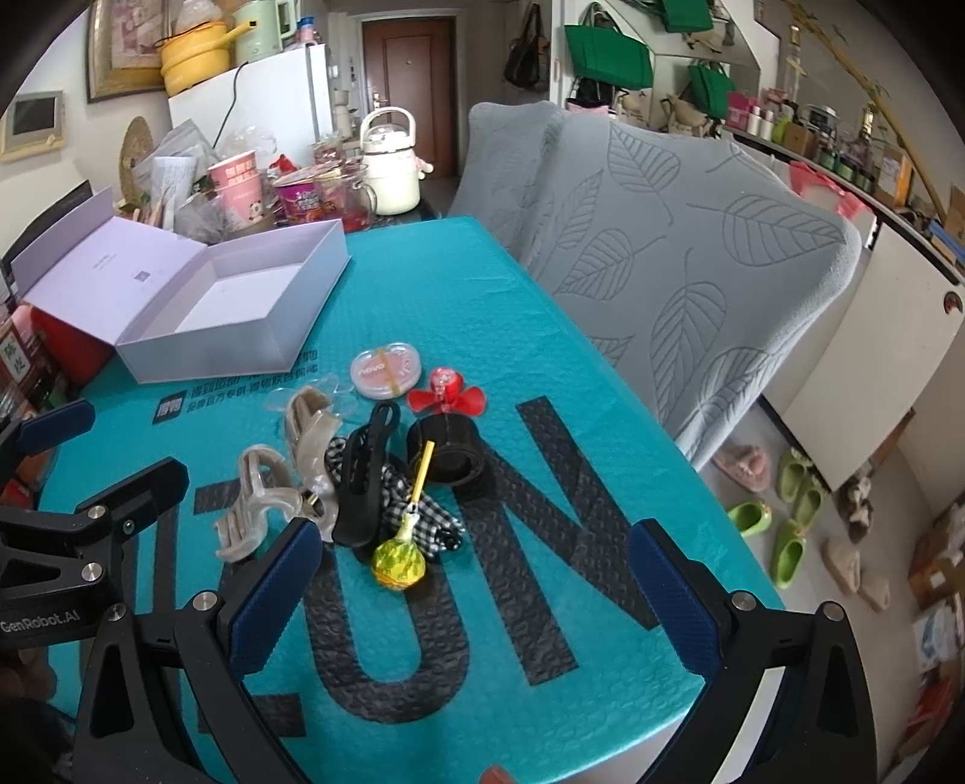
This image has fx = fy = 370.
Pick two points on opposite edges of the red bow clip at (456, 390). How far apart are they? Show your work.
Physical span ≈ 5.3 cm
Opposite edges: (413, 389), (483, 392)
Span in pixels = √((483 - 413)² + (392 - 389)²) = 70 px
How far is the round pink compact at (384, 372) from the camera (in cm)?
27.6
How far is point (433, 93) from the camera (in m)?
2.743
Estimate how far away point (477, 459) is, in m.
0.205
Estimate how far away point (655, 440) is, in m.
0.226
